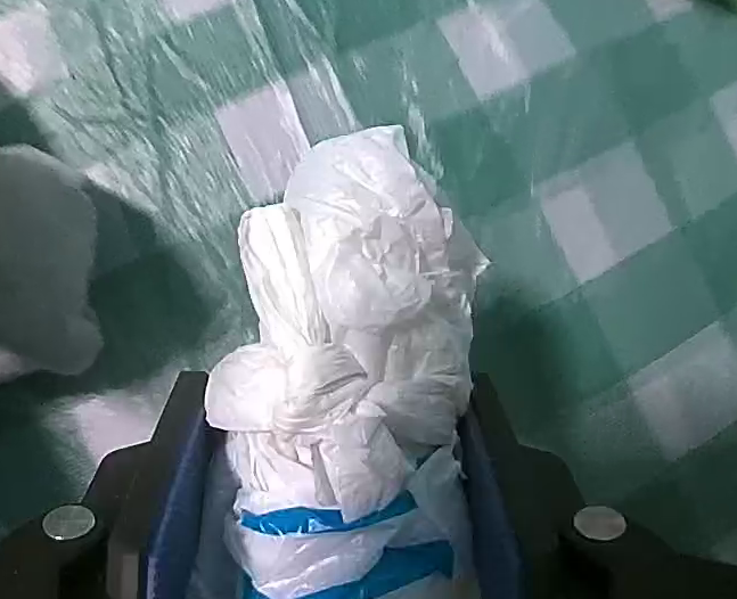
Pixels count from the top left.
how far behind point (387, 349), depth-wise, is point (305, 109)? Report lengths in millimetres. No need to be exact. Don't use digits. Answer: Ninety-one millimetres.
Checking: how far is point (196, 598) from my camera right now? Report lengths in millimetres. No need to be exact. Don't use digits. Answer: Ninety-nine millimetres.
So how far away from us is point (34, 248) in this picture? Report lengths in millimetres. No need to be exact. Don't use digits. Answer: One hundred forty-six millimetres.
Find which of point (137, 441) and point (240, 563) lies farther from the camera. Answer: Point (137, 441).
